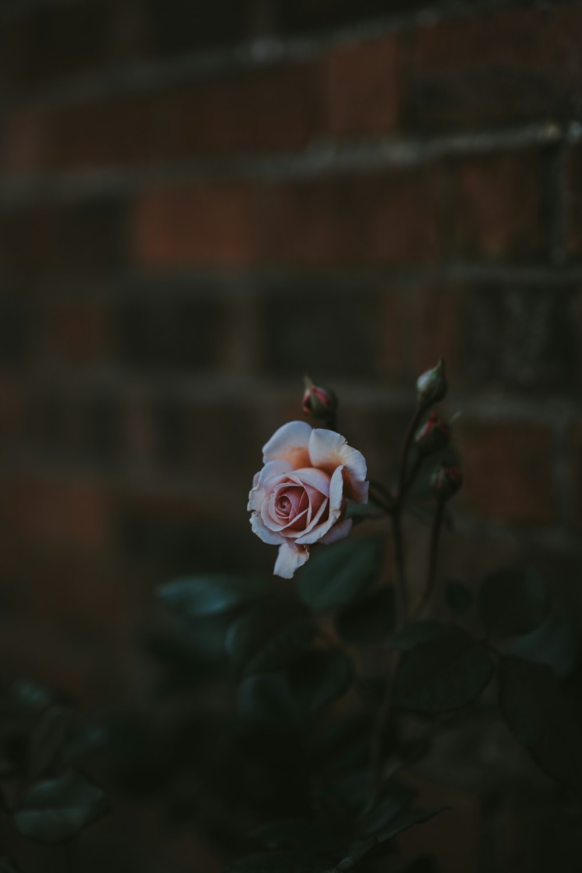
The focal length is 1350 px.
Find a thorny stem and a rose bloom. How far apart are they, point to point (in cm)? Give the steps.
Thorny stem: at (401, 599), depth ≈ 71.9 cm
Rose bloom: at (305, 491), depth ≈ 63.2 cm
Offset across the image ≈ 8.0 cm
Depth offset = 71.9 - 63.2 = 8.7 cm
Total distance = √(offset across the image² + depth offset²) = √(8.0² + 8.7²) = 11.8 cm
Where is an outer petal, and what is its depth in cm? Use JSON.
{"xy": [332, 511], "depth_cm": 62.0}
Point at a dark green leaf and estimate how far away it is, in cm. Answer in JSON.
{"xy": [211, 593], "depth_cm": 74.5}
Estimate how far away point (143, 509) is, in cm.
110.6
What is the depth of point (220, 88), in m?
0.983
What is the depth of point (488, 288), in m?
0.847
